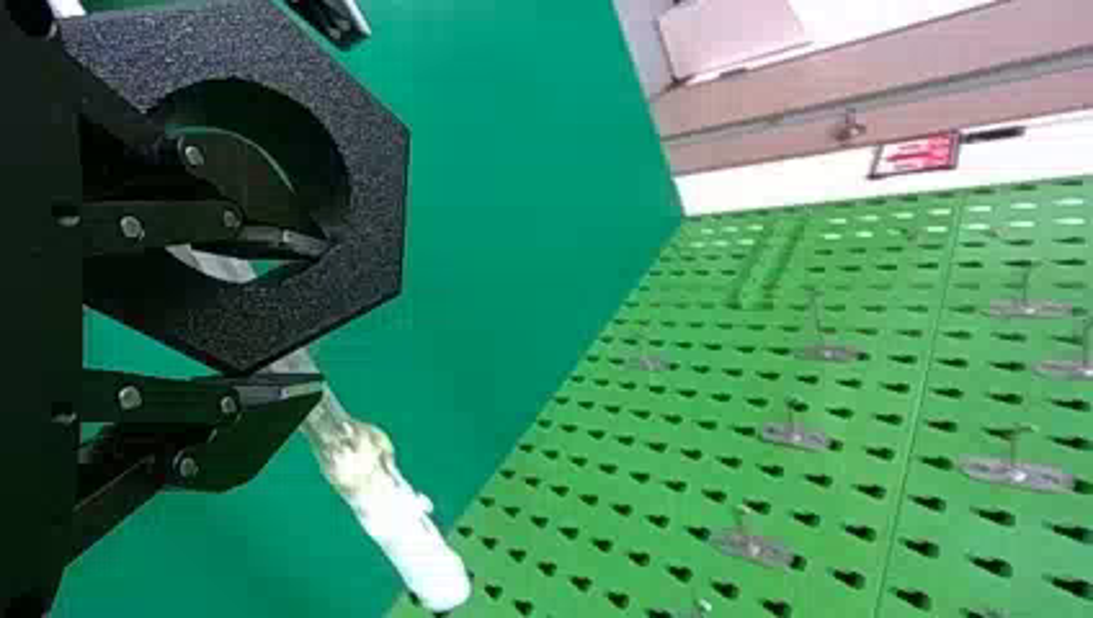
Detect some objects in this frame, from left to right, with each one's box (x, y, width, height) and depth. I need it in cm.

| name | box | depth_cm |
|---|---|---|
| white plastic tube | [173, 247, 299, 366] | 32.3 |
| green pegboard | [451, 180, 642, 438] | 67.8 |
| metal pegboard hook | [629, 324, 41, 49] | 87.9 |
| metal pegboard hook | [711, 505, 83, 64] | 57.3 |
| metal pegboard hook | [760, 397, 70, 54] | 65.1 |
| metal pegboard hook | [794, 286, 67, 77] | 73.3 |
| red and white sign | [869, 131, 90, 47] | 122.6 |
| metal pegboard hook | [959, 422, 116, 70] | 50.2 |
| metal pegboard hook | [985, 260, 87, 59] | 66.2 |

